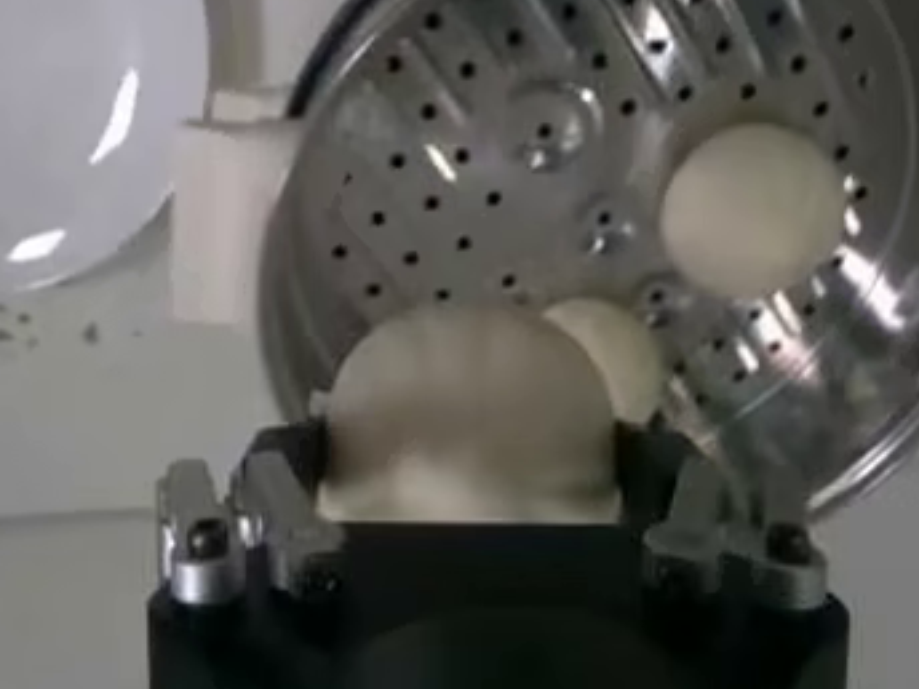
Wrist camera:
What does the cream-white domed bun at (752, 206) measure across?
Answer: 75 millimeters.
